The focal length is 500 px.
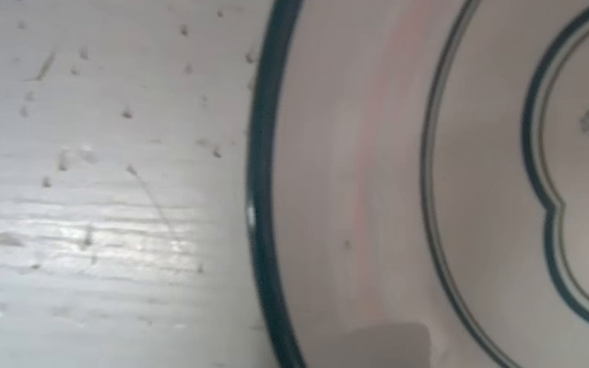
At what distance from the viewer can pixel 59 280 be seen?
113mm

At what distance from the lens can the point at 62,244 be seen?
0.110m

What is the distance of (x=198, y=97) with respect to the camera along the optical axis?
0.101 metres

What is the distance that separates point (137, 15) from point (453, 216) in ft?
0.243

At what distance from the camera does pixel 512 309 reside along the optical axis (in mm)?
109

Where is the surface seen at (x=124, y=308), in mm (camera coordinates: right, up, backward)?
(-35, -25, -114)

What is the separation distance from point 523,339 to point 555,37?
64 mm

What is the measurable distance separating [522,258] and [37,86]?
10.5 cm

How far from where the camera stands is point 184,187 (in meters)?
0.106

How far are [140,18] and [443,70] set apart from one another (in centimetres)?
6.0

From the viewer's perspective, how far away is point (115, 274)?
112 millimetres

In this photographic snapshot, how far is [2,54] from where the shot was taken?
0.101 metres

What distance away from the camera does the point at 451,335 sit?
10.9cm

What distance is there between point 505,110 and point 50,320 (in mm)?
105

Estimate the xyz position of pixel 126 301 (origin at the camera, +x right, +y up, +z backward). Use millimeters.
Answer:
(-35, -23, -113)

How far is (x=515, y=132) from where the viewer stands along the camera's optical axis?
0.321ft

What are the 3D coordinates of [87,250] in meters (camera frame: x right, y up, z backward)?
(-0.042, -0.013, -0.111)
